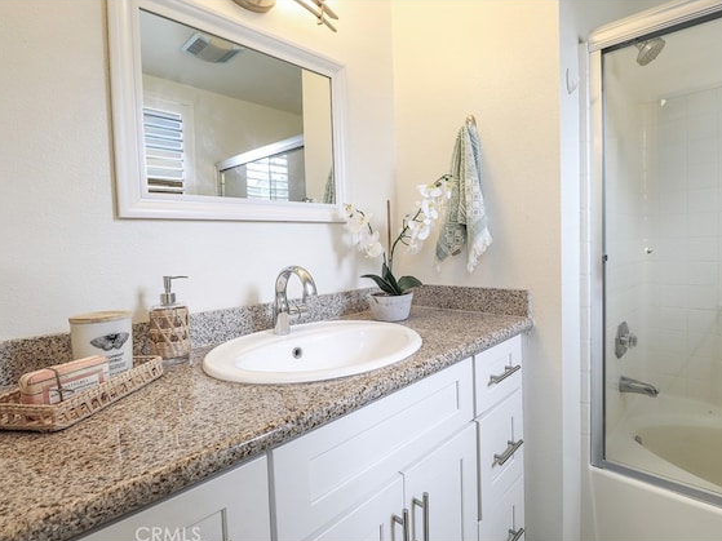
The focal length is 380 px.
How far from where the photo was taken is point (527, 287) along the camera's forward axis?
1111 mm

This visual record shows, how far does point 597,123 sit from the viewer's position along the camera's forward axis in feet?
3.88

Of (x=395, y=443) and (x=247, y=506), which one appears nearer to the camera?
(x=247, y=506)

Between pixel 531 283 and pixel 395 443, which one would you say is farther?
pixel 531 283

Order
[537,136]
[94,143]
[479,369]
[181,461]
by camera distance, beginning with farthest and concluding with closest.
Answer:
[537,136], [479,369], [94,143], [181,461]

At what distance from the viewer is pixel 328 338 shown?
0.98 metres

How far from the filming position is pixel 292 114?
827 millimetres

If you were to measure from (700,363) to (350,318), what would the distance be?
4.71ft

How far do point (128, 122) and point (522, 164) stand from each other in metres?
0.98

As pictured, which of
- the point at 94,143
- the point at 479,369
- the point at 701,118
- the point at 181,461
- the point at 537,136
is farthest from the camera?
the point at 701,118

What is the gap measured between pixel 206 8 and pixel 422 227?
83 cm

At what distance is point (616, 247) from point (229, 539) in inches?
54.3

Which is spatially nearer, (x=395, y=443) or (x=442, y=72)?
(x=395, y=443)

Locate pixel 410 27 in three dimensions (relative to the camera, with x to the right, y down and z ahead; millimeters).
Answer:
(121, -588, 908)

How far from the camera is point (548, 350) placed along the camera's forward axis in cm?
109

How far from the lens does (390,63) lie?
1282mm

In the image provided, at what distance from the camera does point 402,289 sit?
1.15 m

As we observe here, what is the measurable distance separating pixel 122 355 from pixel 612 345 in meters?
1.41

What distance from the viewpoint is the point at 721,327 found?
4.67 feet

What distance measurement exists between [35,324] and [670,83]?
2122 mm

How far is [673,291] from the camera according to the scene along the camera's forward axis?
1.49 metres

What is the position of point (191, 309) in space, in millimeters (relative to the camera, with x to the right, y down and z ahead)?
(-376, 86, 864)

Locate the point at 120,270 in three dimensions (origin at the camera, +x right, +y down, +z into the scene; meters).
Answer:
(-0.46, 0.00, 0.76)
